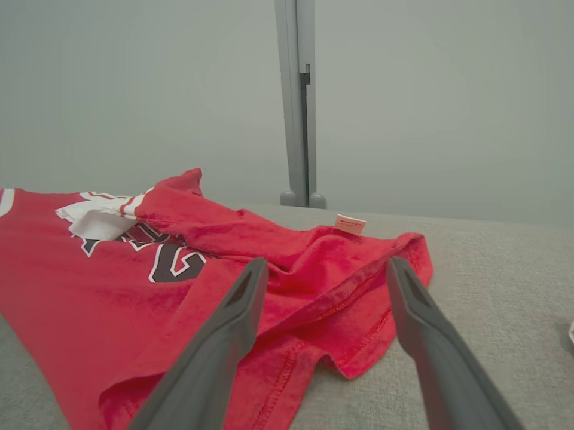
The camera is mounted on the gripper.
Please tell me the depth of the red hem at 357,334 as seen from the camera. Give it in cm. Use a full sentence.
The estimated depth of the red hem at 357,334 from the camera is 18.5 cm.
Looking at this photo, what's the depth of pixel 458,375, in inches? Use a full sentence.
Pixel 458,375 appears at a camera distance of 2.3 in.
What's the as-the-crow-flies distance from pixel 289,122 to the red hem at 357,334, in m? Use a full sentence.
The Euclidean distance from pixel 289,122 to the red hem at 357,334 measures 0.526 m.
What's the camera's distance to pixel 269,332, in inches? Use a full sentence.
The z-distance from the camera to pixel 269,332 is 7.0 in.
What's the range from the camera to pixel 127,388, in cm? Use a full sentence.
Relative to the camera, pixel 127,388 sits at a depth of 15.4 cm.
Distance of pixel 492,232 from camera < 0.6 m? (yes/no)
Yes.
